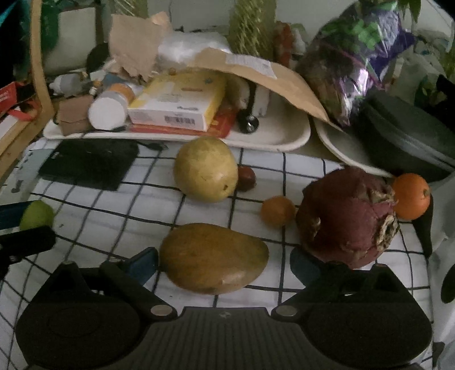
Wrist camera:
If I'm looking into the lens and want the white bottle at <109, 110> moved next to the brownish mango, do I move it to my left or right?

left

After rotating the photo 90 degrees counterclockwise, is the brownish mango higher or lower than the dark red dragon fruit at <348, 217>?

lower

To crop the small dark red fruit at <246, 178> out of this picture while leaving the white bottle at <109, 110> in, which edge, left or right, should the crop come from?

right

If the yellow pear-like fruit at <205, 168> and the dark red dragon fruit at <348, 217> were accidentally swapped, on which side of the dark red dragon fruit at <348, 217> would the yellow pear-like fruit at <205, 168> then be, right or left?

right

